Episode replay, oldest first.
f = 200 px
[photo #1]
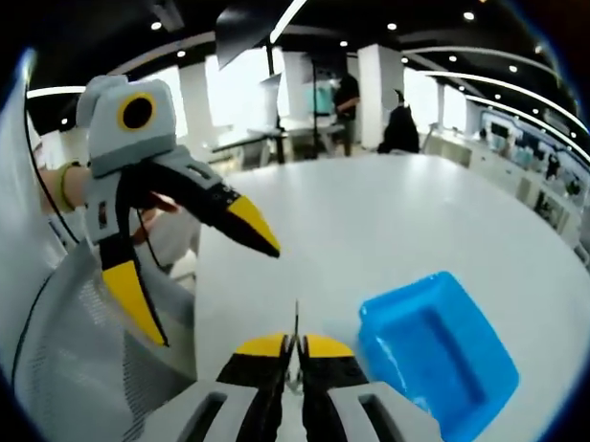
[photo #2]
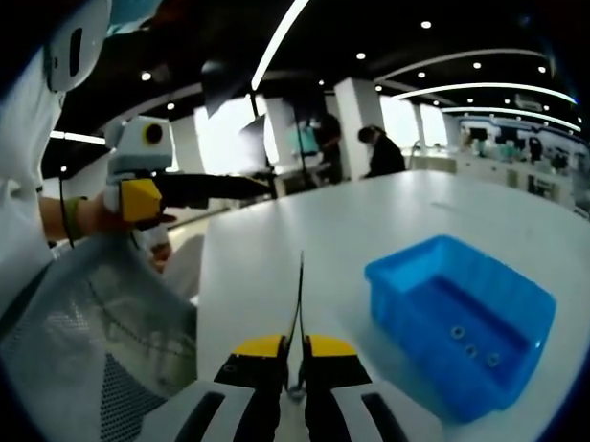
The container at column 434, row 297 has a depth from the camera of 16.9 centimeters.
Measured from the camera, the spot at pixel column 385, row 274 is 17.0 centimeters away.
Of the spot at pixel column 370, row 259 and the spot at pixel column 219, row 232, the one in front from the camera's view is the spot at pixel column 370, row 259.
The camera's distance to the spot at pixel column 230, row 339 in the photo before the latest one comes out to 18.8 centimeters.
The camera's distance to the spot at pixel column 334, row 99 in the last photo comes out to 407.1 centimeters.
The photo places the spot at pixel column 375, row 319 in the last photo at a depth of 16.8 centimeters.
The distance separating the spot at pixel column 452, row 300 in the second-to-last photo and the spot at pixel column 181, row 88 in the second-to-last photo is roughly 453.0 centimeters.
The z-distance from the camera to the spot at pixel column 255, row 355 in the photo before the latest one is 7.1 centimeters.
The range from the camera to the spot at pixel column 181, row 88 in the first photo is 288.7 centimeters.
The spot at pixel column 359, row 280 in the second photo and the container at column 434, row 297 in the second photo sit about 9.6 centimeters from each other.
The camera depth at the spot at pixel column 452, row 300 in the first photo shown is 16.1 centimeters.
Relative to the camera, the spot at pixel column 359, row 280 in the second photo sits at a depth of 23.6 centimeters.
